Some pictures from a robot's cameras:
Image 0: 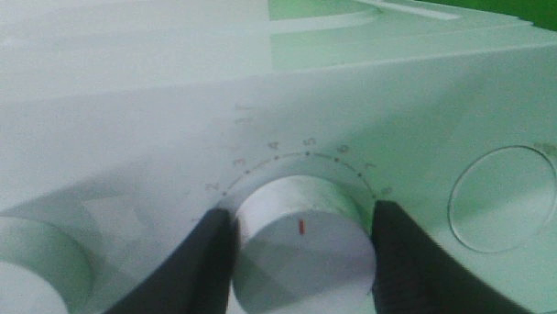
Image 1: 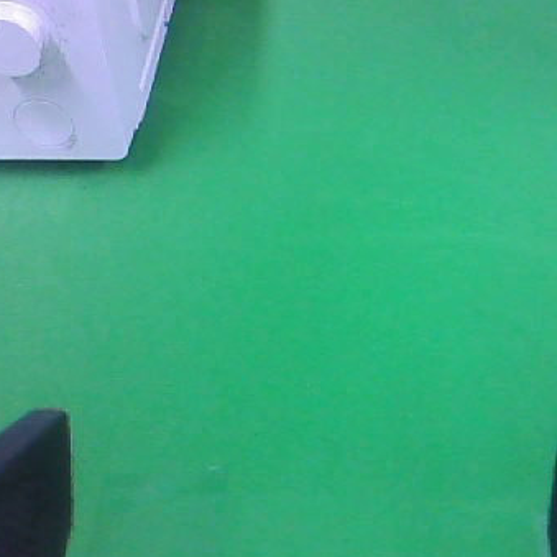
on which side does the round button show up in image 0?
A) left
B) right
B
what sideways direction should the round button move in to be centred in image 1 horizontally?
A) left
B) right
B
